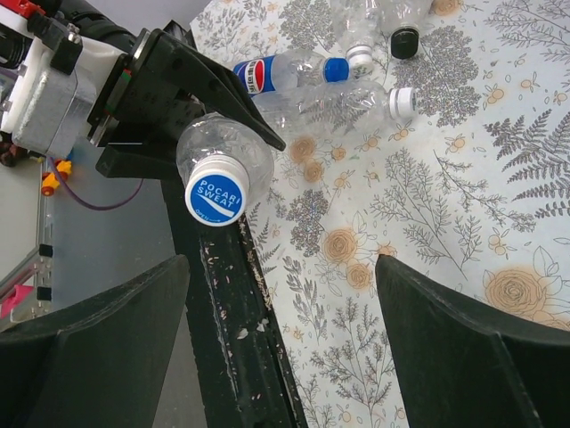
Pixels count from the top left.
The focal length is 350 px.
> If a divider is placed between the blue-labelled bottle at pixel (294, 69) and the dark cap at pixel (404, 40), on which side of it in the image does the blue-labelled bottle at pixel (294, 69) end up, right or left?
left
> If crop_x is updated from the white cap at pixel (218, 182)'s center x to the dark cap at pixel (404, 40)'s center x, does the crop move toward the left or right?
right
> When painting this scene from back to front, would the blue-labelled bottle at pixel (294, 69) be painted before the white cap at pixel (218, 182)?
yes
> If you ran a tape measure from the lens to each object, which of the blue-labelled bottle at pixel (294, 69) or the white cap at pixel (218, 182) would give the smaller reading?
the white cap
